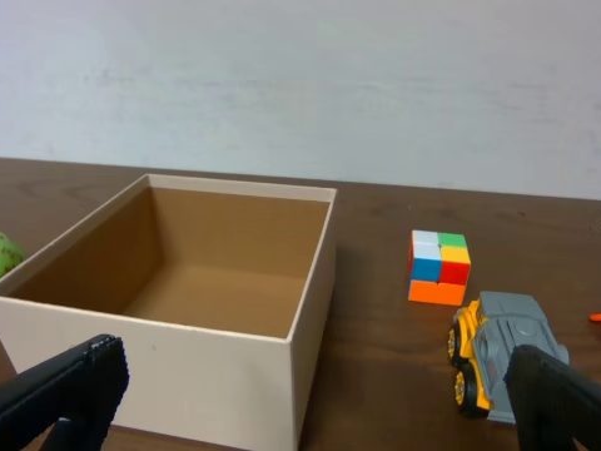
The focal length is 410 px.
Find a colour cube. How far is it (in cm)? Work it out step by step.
Pixel: (437, 254)
Edges: (435, 302), (442, 233)
Size in pixels = √((442 - 435)² + (302 - 233)²) = 69 px
Real size ≈ 6.4 cm
Distance = focal length × real size / size in pixels = 410 × 6.4 / 69 = 38.0 cm
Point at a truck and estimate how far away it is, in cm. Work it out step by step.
Pixel: (501, 323)
Edges: (456, 399), (540, 307)
Size in pixels = √((540 - 456)² + (399 - 307)²) = 125 px
Real size ≈ 8.4 cm
Distance = focal length × real size / size in pixels = 410 × 8.4 / 125 = 27.6 cm
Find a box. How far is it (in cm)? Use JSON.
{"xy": [189, 271], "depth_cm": 42.1}
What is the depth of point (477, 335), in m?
0.273
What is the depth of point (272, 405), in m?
0.223
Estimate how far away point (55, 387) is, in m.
0.073
